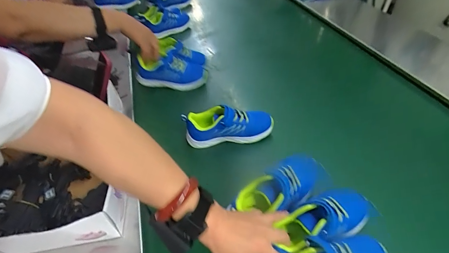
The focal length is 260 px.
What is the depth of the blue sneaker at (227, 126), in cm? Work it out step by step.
Edges: (186, 129), (273, 120)
True size across the line of sight: about 20.4 cm
Apparent size = sqrt((273 - 186)^2 + (129 - 120)^2) = 87 px
Distance from the camera = focal length * true size / apparent size = 260 * 20.4 / 87 = 61.0 cm
